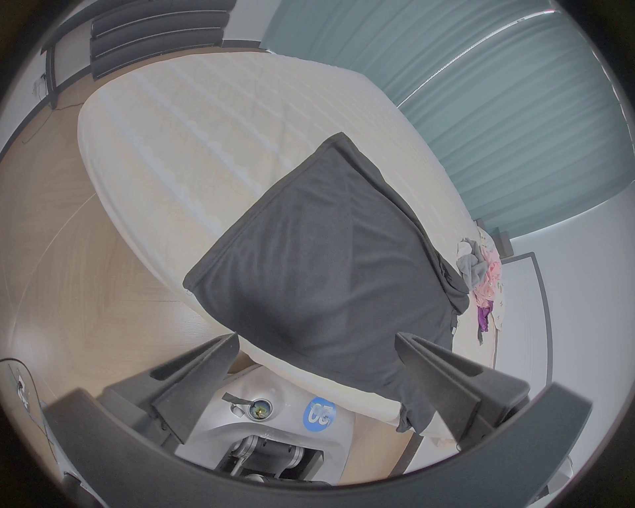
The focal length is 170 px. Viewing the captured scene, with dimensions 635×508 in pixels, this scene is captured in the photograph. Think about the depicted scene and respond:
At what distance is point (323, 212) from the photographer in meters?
0.250

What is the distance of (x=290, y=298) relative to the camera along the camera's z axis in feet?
0.628

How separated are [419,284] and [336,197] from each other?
26.3cm

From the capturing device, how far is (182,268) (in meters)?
0.154

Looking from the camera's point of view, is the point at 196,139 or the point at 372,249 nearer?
the point at 196,139

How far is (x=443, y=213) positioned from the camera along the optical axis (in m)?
0.597

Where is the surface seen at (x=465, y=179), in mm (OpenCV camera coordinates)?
(1338, -672, 1166)

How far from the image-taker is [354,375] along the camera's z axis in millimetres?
208

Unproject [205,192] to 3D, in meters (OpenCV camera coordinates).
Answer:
(-0.132, -0.074, 0.176)

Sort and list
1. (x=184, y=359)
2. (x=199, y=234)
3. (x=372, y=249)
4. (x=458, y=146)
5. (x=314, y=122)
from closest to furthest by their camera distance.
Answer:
(x=184, y=359) < (x=199, y=234) < (x=372, y=249) < (x=314, y=122) < (x=458, y=146)

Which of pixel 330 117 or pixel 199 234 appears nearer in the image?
pixel 199 234

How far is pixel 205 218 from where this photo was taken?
0.563 feet

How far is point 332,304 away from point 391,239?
19.0 cm

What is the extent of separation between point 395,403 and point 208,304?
1.154 feet

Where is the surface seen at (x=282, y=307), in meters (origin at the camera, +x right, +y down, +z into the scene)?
(-0.038, 0.059, 0.184)

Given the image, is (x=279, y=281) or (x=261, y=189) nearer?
(x=279, y=281)

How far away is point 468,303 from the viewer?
0.405 meters

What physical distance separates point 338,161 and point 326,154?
0.086 ft

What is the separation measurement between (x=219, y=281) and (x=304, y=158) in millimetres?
235

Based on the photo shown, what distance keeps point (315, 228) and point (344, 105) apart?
487 millimetres

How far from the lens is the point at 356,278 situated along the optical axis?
0.816 ft

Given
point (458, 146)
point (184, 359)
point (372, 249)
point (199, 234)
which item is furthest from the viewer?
point (458, 146)

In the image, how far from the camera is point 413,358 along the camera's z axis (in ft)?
0.238
